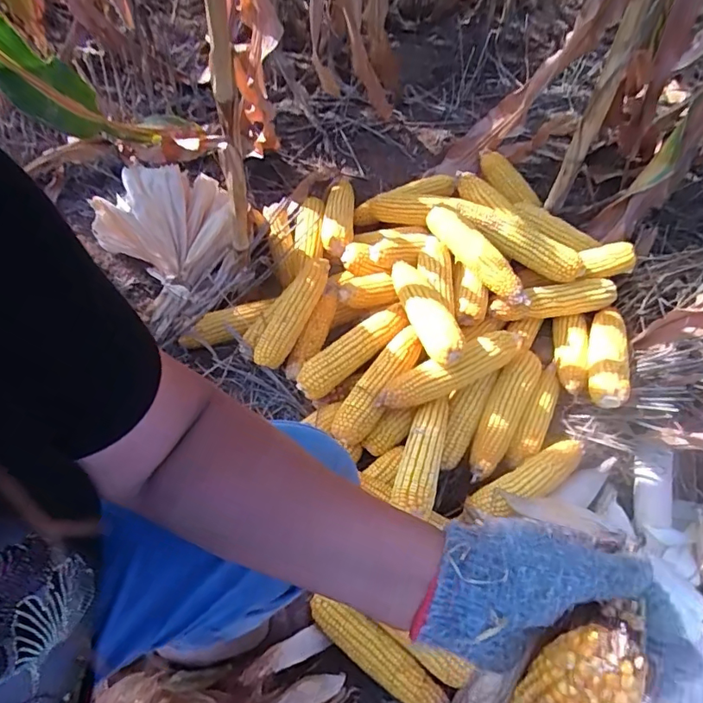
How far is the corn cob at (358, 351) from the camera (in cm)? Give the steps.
Edges: (301, 391), (402, 307)
Real span: about 21.3 cm
Apparent span = sqrt((402 - 301)^2 + (391 - 307)^2) = 131 px
Focal length: about 510 px
Distance from the camera = focal length * real span / apparent span = 510 * 21.3 / 131 = 82.9 cm
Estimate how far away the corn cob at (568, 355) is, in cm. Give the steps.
Edges: (570, 315), (570, 394)
Real span: about 13.4 cm
Apparent span = 394 - 315 = 79 px
Distance from the camera = focal length * real span / apparent span = 510 * 13.4 / 79 = 86.5 cm
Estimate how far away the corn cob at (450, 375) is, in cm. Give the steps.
Edges: (380, 404), (522, 338)
Real span: about 24.3 cm
Apparent span = sqrt((522 - 380)^2 + (404 - 338)^2) = 157 px
Distance from the camera = focal length * real span / apparent span = 510 * 24.3 / 157 = 78.9 cm
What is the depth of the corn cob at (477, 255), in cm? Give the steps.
Edges: (432, 207), (528, 303)
Real span: about 23.2 cm
Apparent span = sqrt((528 - 432)^2 + (303 - 207)^2) = 136 px
Distance from the camera = focal length * real span / apparent span = 510 * 23.2 / 136 = 87.0 cm
